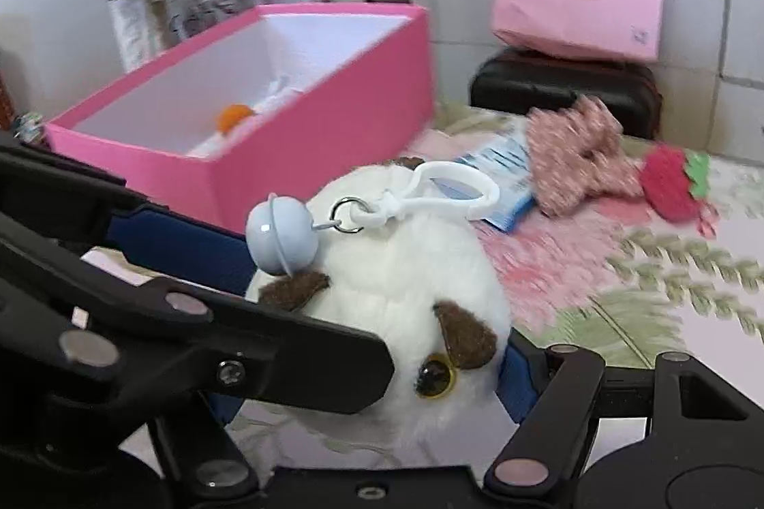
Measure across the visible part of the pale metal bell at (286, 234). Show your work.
Actual span ≈ 1.6 cm
Edges: (249, 250), (313, 224)
Span in the image = √((313 − 249)² + (250 − 224)²) = 69 px
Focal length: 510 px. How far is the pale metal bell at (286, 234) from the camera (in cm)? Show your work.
Distance = focal length × actual span / span in the image = 510 × 1.6 / 69 = 11.8 cm
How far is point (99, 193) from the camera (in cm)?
13.1
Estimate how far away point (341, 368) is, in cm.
9.2
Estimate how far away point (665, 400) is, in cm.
6.8
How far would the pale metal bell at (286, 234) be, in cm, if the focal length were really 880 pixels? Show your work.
Distance = focal length × actual span / span in the image = 880 × 1.6 / 69 = 20.4 cm
